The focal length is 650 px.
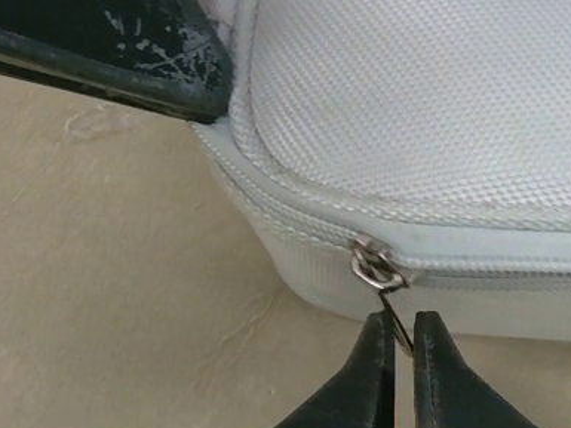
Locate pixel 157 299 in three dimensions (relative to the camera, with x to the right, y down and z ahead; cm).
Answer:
(-4.1, 2.9, 22.2)

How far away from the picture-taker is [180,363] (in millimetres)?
213

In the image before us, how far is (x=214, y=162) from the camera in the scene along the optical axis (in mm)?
142

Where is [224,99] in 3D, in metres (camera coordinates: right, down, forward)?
(-0.012, -0.024, 0.141)

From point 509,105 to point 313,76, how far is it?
1.61 inches

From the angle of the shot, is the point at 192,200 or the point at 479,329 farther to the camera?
the point at 192,200

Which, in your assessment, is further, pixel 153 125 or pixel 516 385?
pixel 153 125

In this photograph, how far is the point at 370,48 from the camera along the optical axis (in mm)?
136

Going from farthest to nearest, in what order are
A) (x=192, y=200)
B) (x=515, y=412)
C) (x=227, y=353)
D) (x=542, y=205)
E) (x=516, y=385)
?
(x=192, y=200), (x=227, y=353), (x=516, y=385), (x=542, y=205), (x=515, y=412)

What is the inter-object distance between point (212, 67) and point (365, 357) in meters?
0.068

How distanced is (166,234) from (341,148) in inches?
4.46

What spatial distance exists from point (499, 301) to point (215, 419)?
10.5 cm

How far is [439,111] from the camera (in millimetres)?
127

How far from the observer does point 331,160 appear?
13.0 cm

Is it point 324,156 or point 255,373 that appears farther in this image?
point 255,373

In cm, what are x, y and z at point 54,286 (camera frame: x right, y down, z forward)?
(-7.5, 2.5, 23.0)

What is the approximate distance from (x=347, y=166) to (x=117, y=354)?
0.123 meters

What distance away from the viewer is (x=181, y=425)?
0.676 feet

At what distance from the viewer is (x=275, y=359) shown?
208 mm

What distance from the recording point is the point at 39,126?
0.828 ft

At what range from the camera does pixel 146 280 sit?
0.738 feet

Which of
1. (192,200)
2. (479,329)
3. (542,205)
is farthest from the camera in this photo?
(192,200)

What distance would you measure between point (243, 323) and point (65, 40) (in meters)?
0.116
